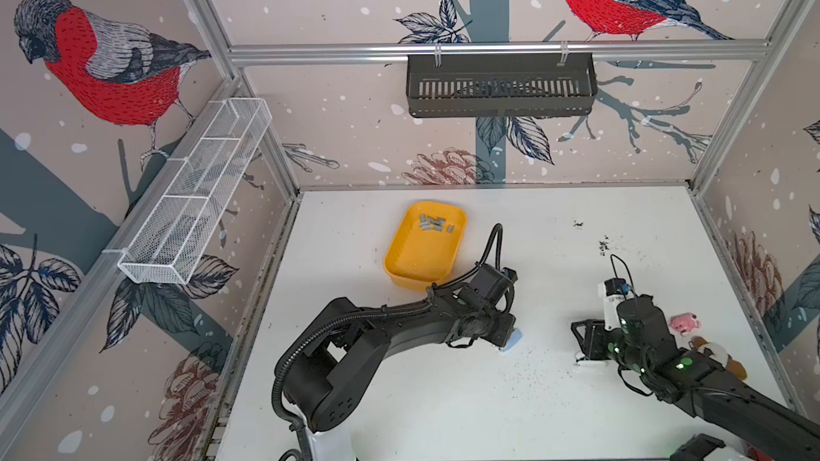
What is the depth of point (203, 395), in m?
0.885
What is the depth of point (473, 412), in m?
0.840
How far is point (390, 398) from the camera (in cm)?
85.9
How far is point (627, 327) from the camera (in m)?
0.667
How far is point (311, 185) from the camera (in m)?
1.276
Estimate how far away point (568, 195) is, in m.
1.241
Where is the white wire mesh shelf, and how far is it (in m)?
(194, 186), 0.801 m
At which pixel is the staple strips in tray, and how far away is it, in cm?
(426, 222), 114.7 cm
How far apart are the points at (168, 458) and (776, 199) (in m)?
1.319
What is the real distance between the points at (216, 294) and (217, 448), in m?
0.310
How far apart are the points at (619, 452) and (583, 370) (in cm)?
16.0
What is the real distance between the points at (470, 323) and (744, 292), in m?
0.778
